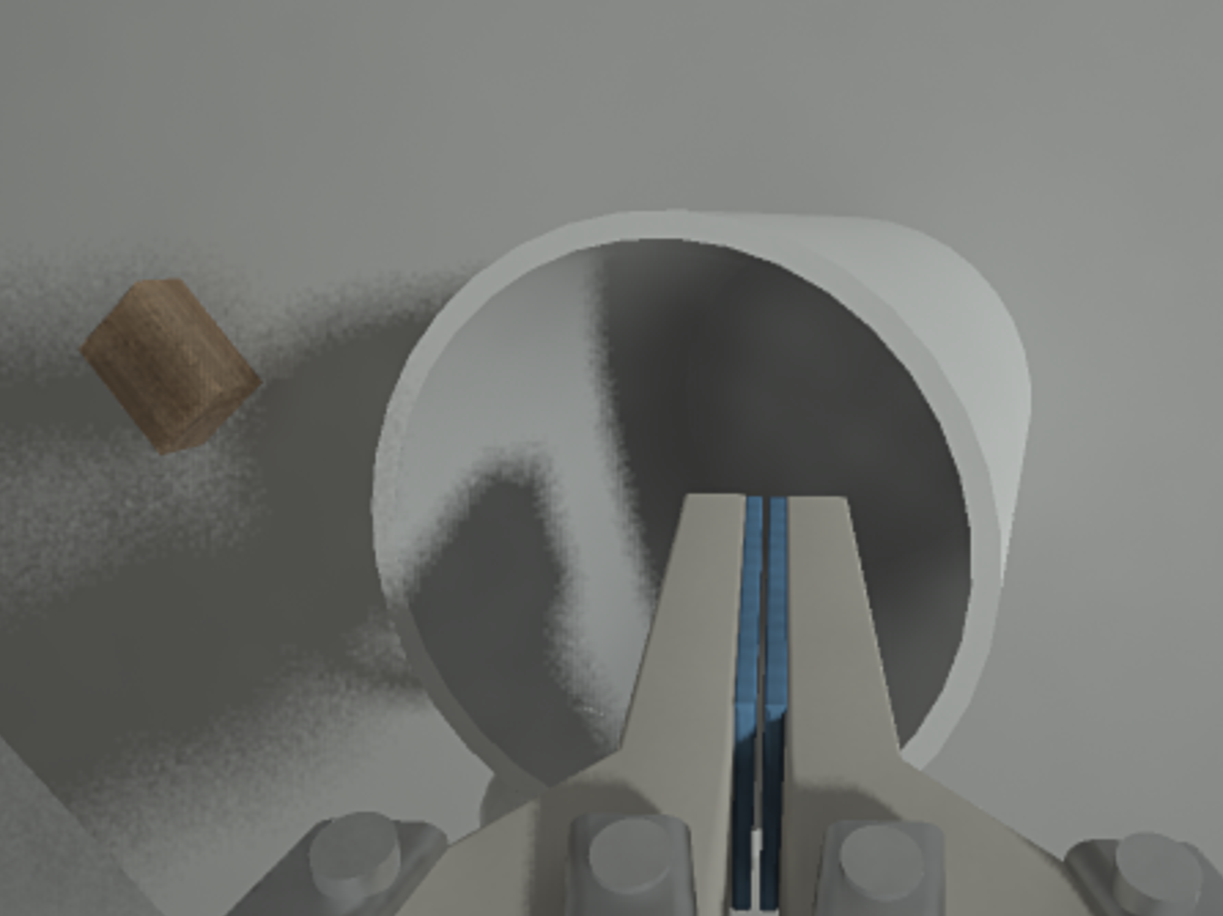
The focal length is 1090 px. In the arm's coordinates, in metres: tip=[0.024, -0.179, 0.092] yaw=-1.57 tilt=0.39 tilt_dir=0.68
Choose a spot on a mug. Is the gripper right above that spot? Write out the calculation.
Mug: pixel (662, 404)
Spot straight below the gripper: (921, 395)
Gap right in the picture ≈ -0.050 m
Gap up in the picture ≈ -0.003 m
Picture right, in the arm's axes = (cos(yaw), sin(yaw)) = (cos(-1.57), sin(-1.57)) = (0.001, -1.000)
Picture up, in the arm's axes = (-sin(yaw), cos(yaw)) = (1.000, 0.001)
Move = gap right × picture right + gap up × picture up = -0.050 × (0.001, -1.000) + (-0.003) × (1.000, 0.001) = (-0.003, 0.050) m
New position = tip + move = (0.024, -0.179) + (-0.003, 0.050) = (0.021, -0.129) m
Distance to move = √((-0.003)² + 0.050²) = 0.050 m
Lined up (within 0.02 m)? 0.050 ≥ 0.02, so no
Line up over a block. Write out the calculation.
Block: pixel (168, 366)
Spot straight below the gripper: (921, 395)
Gap right in the picture ≈ -0.172 m
Gap up in the picture ≈ -0.002 m
Picture right, in the arm's axes = (cos(yaw), sin(yaw)) = (cos(-1.57), sin(-1.57)) = (0.001, -1.000)
Picture up, in the arm's axes = (-sin(yaw), cos(yaw)) = (1.000, 0.001)
Move = gap right × picture right + gap up × picture up = -0.172 × (0.001, -1.000) + (-0.002) × (1.000, 0.001) = (-0.002, 0.172) m
New position = tip + move = (0.024, -0.179) + (-0.002, 0.172) = (0.022, -0.007) m
Distance to move = √((-0.002)² + 0.172²) = 0.172 m
Lined up before moving (within 0.02 m)? 0.172 ≥ 0.02, so no
